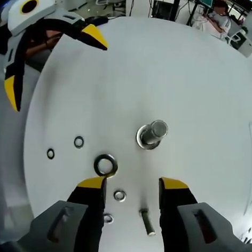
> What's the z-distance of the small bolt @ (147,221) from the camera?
10.8 centimetres from the camera.
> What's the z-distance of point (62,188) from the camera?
14.7 centimetres from the camera.
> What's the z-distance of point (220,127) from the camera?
17.1 centimetres from the camera.
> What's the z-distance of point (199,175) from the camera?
15.0 centimetres from the camera.
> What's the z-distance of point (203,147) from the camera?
16.2 centimetres from the camera.
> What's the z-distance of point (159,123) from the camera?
10.6 centimetres from the camera.
